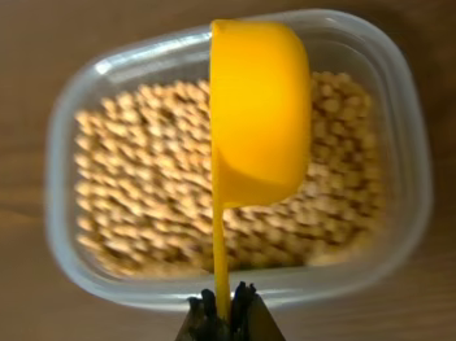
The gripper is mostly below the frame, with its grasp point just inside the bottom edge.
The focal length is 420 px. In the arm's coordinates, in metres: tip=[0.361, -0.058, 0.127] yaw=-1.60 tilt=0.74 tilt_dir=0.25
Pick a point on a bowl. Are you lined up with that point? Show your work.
Bowl: at (351, 48)
Going straight down, the gripper lands at: (278, 316)
Error right in the picture ≈ 0.041 m
Error up in the picture ≈ 0.111 m
Picture right, in the arm's axes = (cos(yaw), sin(yaw)) = (cos(-1.60), sin(-1.60)) = (-0.029, -1.000)
Picture up, in the arm's axes = (-sin(yaw), cos(yaw)) = (1.000, -0.029)
Move = error right × picture right + error up × picture up = 0.041 × (-0.029, -1.000) + 0.111 × (1.000, -0.029) = (0.110, -0.044) m
Target = tip + move = (0.361, -0.058) + (0.110, -0.044) = (0.471, -0.102) m
Length of the move = √(0.110² + (-0.044)²) = 0.118 m
Lined up (within 0.02 m)? 0.118 ≥ 0.02, so no
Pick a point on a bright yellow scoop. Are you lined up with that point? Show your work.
Bright yellow scoop: at (261, 100)
Going straight down, the gripper lands at: (278, 316)
Error right in the picture ≈ 0.010 m (as if seen from straight overhead; perspective puts the point's pixel left of the landing spot)
Error up in the picture ≈ 0.061 m
Picture right, in the arm's axes = (cos(yaw), sin(yaw)) = (cos(-1.60), sin(-1.60)) = (-0.029, -1.000)
Picture up, in the arm's axes = (-sin(yaw), cos(yaw)) = (1.000, -0.029)
Move = error right × picture right + error up × picture up = 0.010 × (-0.029, -1.000) + 0.061 × (1.000, -0.029) = (0.061, -0.012) m
Target = tip + move = (0.361, -0.058) + (0.061, -0.012) = (0.422, -0.070) m
Length of the move = √(0.061² + (-0.012)²) = 0.062 m
Lined up (within 0.02 m)? 0.062 ≥ 0.02, so no
